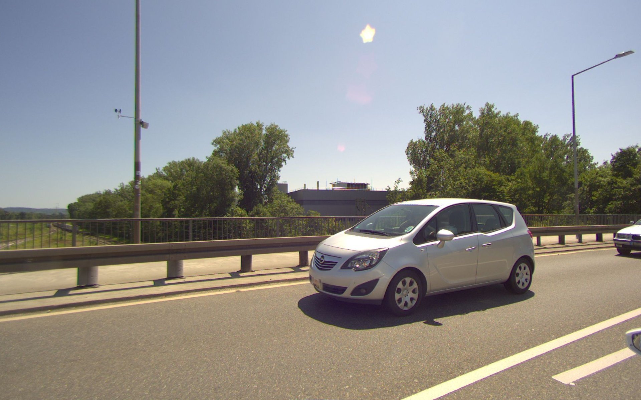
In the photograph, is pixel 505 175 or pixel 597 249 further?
pixel 505 175

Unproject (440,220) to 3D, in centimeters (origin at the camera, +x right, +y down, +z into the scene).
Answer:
(174, 26, 488)

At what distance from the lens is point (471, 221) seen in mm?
5591

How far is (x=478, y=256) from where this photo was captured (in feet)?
16.6

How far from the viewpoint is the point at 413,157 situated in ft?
250

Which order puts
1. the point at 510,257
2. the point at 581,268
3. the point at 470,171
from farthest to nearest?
the point at 470,171 → the point at 581,268 → the point at 510,257

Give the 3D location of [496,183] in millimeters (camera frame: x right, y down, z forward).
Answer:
(30995, -3224, 58540)

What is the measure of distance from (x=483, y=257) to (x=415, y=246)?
1365 mm

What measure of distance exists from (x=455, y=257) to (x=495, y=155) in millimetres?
72144

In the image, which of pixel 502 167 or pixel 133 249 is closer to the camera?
pixel 133 249

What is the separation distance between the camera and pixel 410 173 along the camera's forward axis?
167 ft

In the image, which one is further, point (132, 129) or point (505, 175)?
point (505, 175)

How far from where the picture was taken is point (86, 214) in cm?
749

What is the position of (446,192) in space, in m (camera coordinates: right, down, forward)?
(18.85, -1.44, 50.29)

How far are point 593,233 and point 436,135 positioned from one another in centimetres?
6213

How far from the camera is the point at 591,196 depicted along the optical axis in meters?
38.6

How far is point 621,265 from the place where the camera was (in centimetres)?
807

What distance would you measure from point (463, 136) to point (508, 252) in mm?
71239

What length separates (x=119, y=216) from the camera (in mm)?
7882

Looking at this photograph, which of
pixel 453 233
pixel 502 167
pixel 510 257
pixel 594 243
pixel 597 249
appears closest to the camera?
pixel 453 233

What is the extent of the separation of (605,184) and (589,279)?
1685 inches

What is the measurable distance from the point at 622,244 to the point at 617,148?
33.5m

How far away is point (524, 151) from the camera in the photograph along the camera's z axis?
6660 cm
